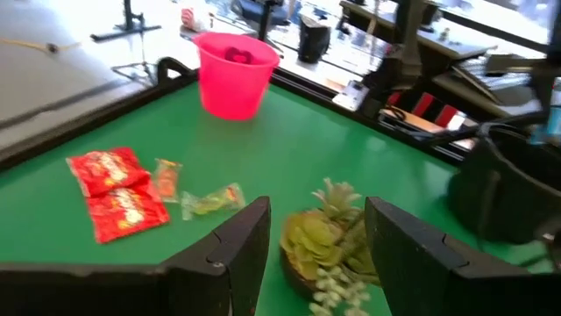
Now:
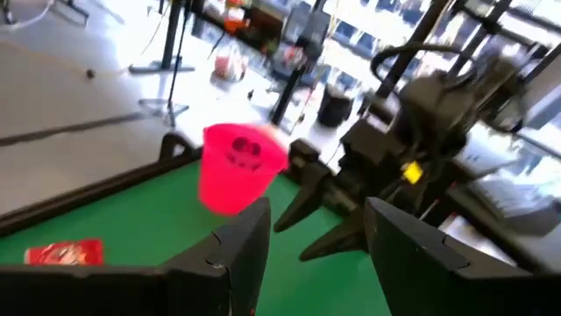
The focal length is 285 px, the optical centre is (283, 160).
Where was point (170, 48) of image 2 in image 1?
[129, 7]
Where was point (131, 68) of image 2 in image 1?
[93, 35]
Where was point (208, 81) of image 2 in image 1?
[178, 35]
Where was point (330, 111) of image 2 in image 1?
[309, 46]
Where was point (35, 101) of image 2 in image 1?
[4, 85]
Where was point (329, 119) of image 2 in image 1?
[309, 55]
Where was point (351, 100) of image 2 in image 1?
[328, 29]
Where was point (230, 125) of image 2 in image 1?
[221, 34]
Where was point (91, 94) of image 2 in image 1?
[59, 69]
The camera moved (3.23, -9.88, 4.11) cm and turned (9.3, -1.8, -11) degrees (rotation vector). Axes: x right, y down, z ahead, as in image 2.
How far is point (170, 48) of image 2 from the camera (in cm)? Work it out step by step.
Match in image 1: (129, 7)
Lens distortion: small
With the camera's turn undone = (129, 7) rotated by (-9.3, 1.8, 11) degrees = (176, 41)
Disparity in y = 41 - 48 = -7 px, too small to triangulate
Depth ~ 272.0 cm
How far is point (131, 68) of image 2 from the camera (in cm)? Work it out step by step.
Match in image 1: (93, 35)
Lens distortion: small
With the camera's turn undone = (93, 35) rotated by (-9.3, 1.8, 11) degrees = (138, 59)
Disparity in y = 59 - 68 = -9 px, too small to triangulate
Depth ~ 253.8 cm
